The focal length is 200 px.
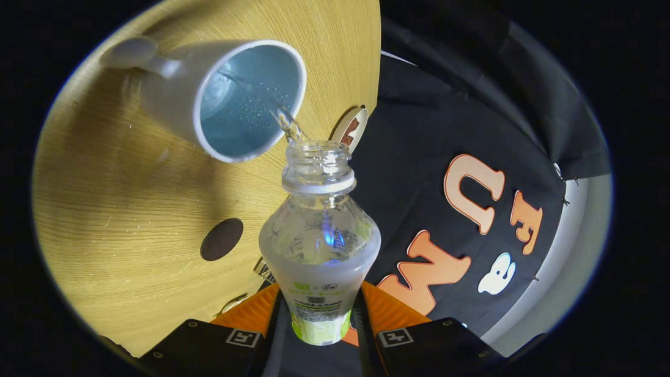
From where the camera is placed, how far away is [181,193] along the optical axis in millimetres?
186

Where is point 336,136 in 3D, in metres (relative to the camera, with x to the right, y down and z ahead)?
(0.005, -0.149, 0.488)

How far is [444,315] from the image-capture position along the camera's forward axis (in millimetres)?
586

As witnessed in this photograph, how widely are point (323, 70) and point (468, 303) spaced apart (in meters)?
1.050

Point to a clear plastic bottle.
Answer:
[320, 240]

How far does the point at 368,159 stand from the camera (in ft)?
2.437

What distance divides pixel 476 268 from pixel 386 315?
2.726 feet

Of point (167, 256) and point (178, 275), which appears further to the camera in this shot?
point (178, 275)

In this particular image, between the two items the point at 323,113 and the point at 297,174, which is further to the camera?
the point at 323,113

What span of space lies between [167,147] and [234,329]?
0.610 ft

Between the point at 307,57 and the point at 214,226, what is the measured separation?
13.37 inches

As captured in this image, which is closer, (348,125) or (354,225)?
(354,225)

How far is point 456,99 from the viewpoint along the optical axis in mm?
784

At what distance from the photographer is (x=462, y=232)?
653 mm

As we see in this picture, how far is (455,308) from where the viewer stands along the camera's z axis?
587 millimetres

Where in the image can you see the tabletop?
[127,215]

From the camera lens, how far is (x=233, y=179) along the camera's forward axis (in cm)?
27.1

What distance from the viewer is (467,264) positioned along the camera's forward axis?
0.622m

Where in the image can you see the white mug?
(213, 93)

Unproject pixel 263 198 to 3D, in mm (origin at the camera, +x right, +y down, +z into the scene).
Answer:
(-147, 23, 397)
